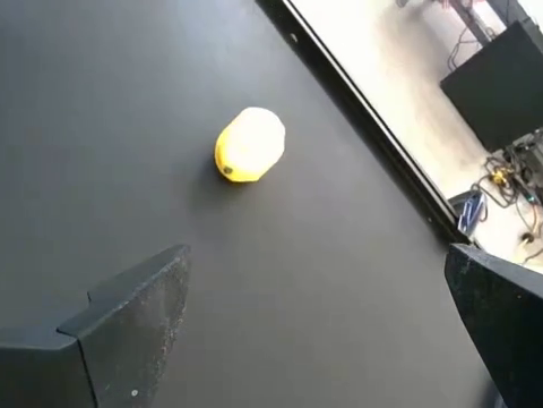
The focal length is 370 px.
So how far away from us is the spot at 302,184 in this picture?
34.5 centimeters
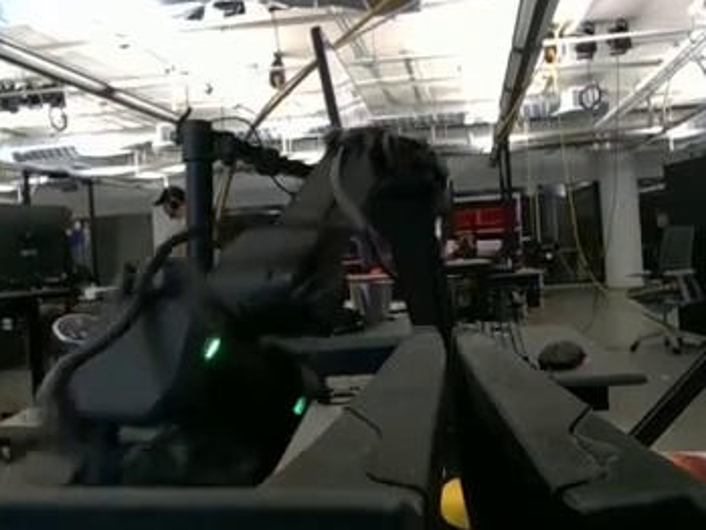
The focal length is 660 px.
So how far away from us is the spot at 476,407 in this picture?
8.3 centimeters
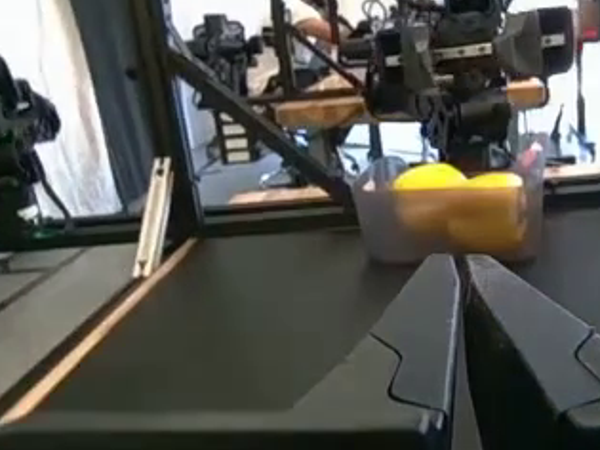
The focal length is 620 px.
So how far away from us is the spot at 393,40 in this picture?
58.2 centimeters
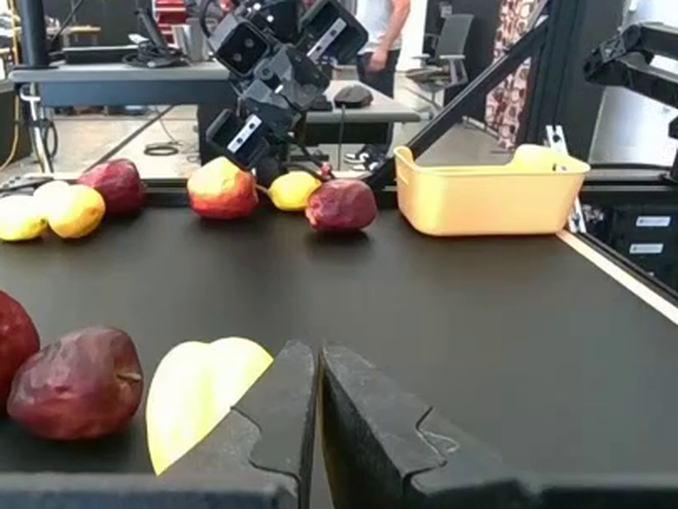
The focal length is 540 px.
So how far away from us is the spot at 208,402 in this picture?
25.3 centimeters
